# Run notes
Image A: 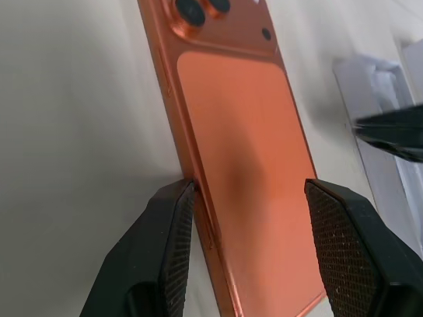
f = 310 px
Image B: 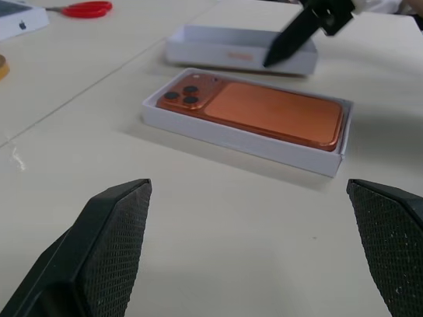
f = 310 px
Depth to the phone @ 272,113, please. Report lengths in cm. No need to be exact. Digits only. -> 26
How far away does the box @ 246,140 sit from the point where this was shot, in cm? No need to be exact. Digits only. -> 24
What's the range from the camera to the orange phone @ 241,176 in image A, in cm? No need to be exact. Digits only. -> 11
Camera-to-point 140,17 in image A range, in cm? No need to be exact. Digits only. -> 12
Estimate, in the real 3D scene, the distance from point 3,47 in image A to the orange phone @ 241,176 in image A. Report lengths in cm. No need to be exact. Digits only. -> 8
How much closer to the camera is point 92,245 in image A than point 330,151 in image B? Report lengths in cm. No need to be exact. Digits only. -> 14
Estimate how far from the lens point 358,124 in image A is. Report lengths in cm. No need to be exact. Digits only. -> 15
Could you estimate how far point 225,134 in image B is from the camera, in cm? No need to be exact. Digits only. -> 25
